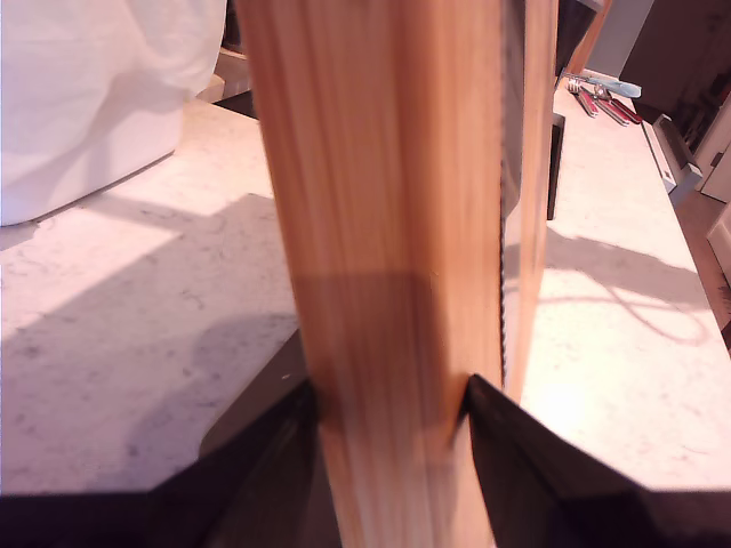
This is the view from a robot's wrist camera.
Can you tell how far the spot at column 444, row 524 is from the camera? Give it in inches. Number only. 5.0
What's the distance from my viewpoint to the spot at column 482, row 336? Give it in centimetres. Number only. 14.3
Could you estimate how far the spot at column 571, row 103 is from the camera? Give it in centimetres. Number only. 91.2
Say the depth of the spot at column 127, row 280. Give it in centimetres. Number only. 28.7
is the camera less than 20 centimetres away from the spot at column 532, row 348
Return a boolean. false
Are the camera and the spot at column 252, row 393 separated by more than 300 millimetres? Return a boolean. false
